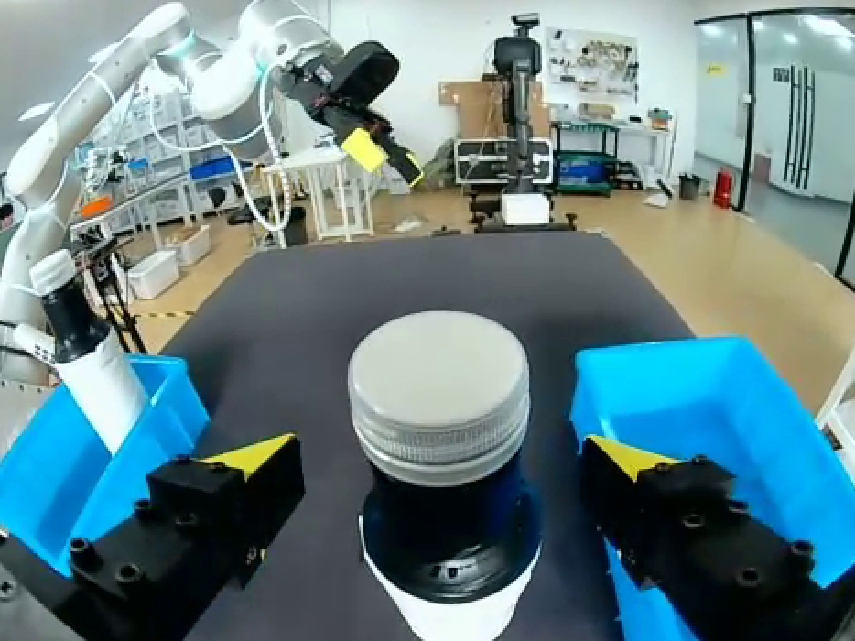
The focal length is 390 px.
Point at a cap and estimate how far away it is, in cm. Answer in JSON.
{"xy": [436, 378], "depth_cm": 7.3}
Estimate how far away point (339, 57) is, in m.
0.38
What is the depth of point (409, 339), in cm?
8.2
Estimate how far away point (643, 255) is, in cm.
241.3
